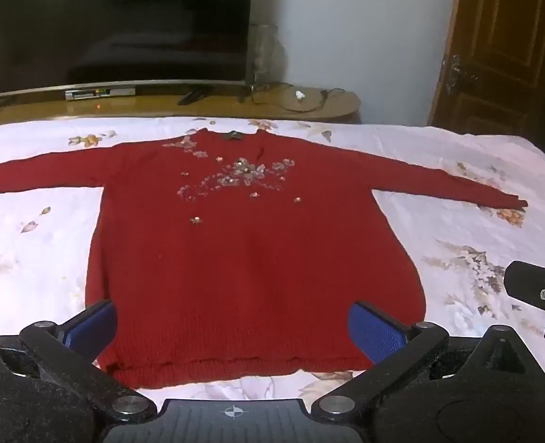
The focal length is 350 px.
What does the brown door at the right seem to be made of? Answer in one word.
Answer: Wood
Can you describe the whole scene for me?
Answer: A red long-sleeved top is spread out flat on a pale floral sheet, with its sleeves stretched to either side. Two black gripper fingers with blue pads reach in from the bottom of the view. Behind the sheet are a dark screen, a low wooden stand and part of a brown door.
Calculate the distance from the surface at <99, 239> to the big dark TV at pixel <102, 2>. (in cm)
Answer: The real-world distance between the surface at <99, 239> and the big dark TV at pixel <102, 2> is approximately 99 cm.
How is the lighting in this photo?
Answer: Bright and fairly even
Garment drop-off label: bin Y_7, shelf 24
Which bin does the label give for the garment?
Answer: The label gives bin Y_7.
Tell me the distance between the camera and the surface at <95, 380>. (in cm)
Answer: From the lens, the surface at <95, 380> is about 6 cm away.
